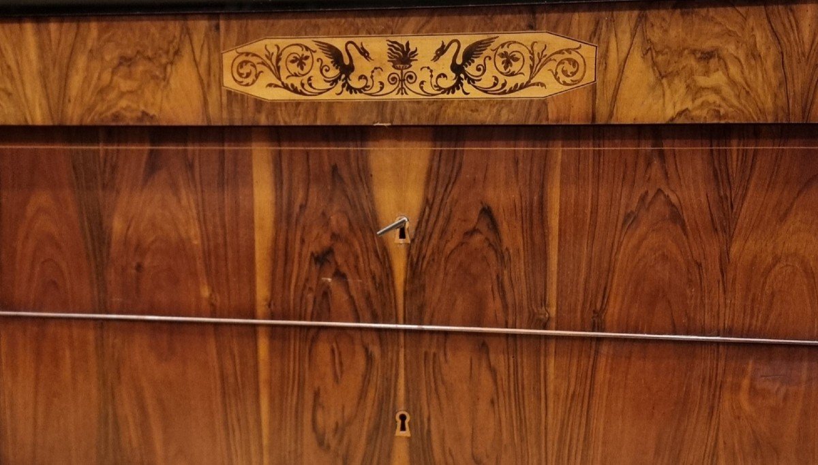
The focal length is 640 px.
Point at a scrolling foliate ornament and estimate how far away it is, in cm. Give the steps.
Position in the image: (412, 68)
Opposite edges: (225, 68), (594, 65)
Size in pixels = sqrt((594 - 225)^2 + (68 - 65)^2) = 369 px
Real size: about 41.5 cm
Depth = focal length * real size / size in pixels = 640 * 41.5 / 369 = 72.0 cm
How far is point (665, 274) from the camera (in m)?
0.75
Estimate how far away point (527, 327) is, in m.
0.77
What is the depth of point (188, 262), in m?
0.79
